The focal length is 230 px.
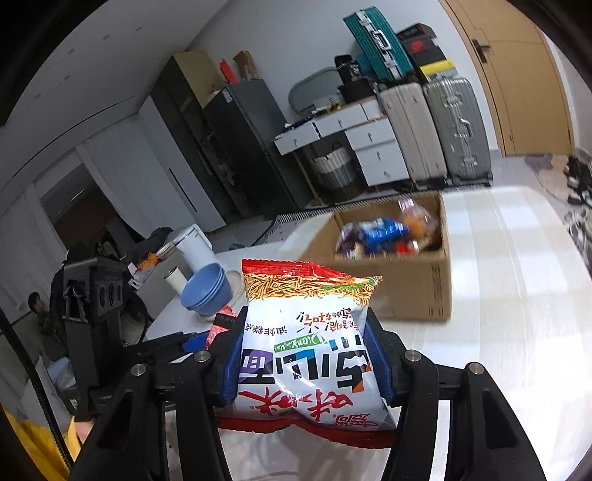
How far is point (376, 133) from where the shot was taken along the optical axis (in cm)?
140.7

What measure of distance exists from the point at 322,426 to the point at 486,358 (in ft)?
0.755

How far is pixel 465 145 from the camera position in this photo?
1.113 meters

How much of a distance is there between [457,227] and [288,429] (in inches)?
17.40

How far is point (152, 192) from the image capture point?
9.026 feet

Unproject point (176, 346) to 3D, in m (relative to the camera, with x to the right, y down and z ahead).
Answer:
(-0.129, 0.091, 0.187)

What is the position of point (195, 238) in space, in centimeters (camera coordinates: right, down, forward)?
(-52.8, -7.9, 98.9)

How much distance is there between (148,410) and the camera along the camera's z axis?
4.7cm

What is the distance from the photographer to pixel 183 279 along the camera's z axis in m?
0.916

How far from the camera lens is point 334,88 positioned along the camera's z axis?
1.610 m

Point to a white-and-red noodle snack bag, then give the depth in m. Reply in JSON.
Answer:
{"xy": [307, 352], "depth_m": 0.083}

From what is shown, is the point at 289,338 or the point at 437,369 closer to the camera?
the point at 437,369

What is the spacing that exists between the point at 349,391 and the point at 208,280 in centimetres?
69.2

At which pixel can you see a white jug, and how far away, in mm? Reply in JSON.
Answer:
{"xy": [196, 244], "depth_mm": 991}

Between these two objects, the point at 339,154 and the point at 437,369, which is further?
the point at 339,154

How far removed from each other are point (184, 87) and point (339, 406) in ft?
9.521

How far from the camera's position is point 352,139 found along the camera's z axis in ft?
5.006

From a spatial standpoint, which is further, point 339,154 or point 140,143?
point 140,143

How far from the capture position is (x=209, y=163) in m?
2.431
